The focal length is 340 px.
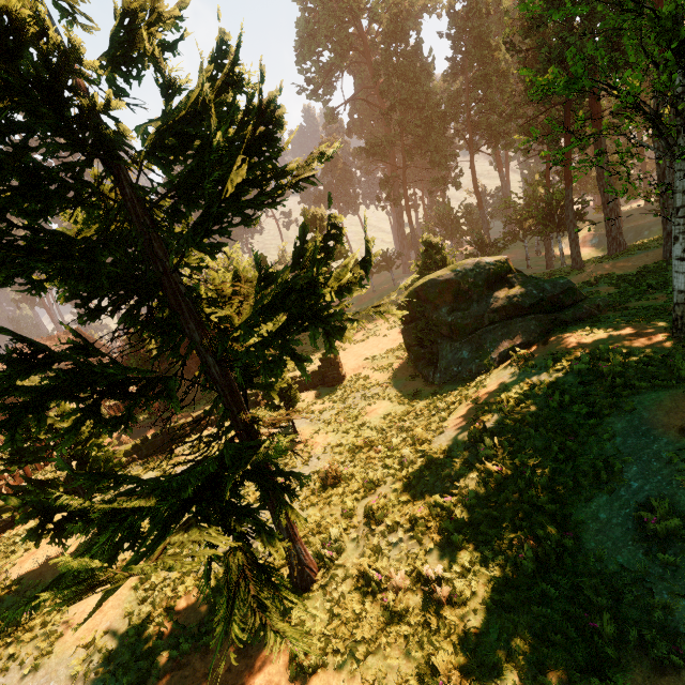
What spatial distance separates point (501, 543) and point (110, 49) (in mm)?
11489

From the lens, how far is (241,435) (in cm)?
705

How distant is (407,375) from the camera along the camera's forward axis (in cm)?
1845

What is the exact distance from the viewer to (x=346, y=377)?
20.8m

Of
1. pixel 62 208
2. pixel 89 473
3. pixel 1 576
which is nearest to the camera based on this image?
pixel 62 208

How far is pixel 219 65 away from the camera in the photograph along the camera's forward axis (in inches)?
207

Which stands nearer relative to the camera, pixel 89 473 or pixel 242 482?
pixel 242 482

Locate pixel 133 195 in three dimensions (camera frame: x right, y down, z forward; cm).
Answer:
(-345, -242, 564)

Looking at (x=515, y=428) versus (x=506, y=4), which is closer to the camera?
(x=515, y=428)

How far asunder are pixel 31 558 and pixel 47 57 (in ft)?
50.7

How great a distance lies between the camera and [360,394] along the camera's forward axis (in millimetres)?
18078

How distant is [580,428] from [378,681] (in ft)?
23.2

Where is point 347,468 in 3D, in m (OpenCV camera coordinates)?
(0.17, 4.32, 11.77)

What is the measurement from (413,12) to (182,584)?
5993 centimetres

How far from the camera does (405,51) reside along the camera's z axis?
128 ft

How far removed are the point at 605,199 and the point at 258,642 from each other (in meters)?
33.3

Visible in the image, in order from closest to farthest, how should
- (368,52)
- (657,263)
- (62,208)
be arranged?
1. (62,208)
2. (657,263)
3. (368,52)

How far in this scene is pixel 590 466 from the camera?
7699 mm

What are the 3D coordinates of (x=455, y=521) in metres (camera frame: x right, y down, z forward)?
(2.70, 4.29, 8.19)

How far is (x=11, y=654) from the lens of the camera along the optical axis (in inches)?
332

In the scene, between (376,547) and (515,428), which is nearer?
(376,547)

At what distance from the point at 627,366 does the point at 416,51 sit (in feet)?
145

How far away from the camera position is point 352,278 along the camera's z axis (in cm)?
514
